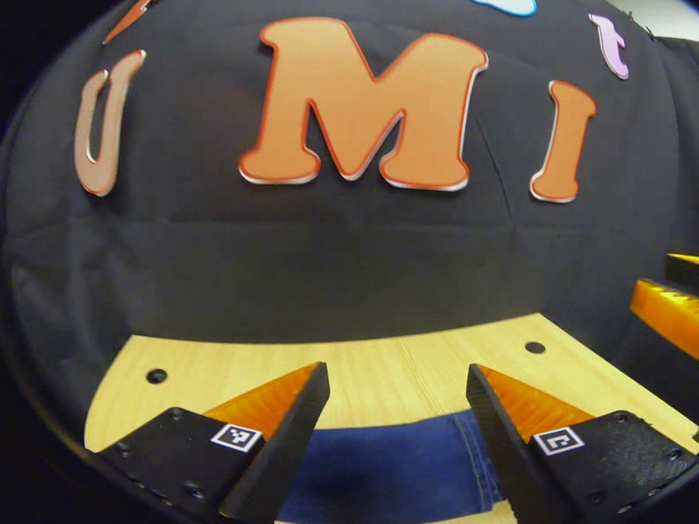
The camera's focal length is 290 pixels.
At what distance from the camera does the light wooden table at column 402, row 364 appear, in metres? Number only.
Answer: 0.533
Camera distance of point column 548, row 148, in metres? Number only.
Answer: 0.393
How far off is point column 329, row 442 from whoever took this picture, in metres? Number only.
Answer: 0.339
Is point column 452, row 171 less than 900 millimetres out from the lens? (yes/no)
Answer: yes
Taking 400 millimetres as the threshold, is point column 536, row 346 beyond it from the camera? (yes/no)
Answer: yes
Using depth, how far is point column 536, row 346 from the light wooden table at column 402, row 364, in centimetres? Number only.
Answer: 32.1
